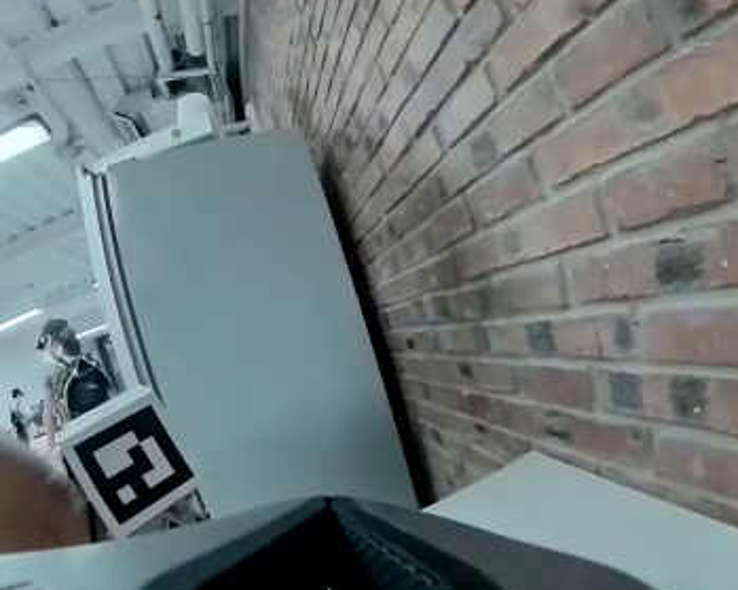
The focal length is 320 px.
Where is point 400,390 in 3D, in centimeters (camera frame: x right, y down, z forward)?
(8.6, 24.8, 81.5)

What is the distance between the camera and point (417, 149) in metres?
0.494

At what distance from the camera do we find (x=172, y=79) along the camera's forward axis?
1.426 metres

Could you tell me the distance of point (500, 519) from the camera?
29.5 cm

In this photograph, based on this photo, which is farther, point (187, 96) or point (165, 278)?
point (187, 96)

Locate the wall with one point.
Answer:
(679, 125)

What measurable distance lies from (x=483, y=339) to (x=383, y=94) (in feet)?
1.445

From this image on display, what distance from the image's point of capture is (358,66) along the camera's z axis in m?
0.567

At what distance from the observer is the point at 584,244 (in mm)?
288

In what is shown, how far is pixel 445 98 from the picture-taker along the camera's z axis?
40.3 cm

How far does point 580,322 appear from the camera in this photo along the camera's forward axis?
1.017 feet

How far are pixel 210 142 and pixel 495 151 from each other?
2.065ft

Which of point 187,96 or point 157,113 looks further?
point 157,113

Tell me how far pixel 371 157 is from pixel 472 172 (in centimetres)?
29.4

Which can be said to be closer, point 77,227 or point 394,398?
point 394,398

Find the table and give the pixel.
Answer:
[656, 546]

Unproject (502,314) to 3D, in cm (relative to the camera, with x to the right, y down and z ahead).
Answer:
(18.0, 2.3, 42.1)

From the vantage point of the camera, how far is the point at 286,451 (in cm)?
62.3

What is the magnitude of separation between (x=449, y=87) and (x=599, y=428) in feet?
1.469
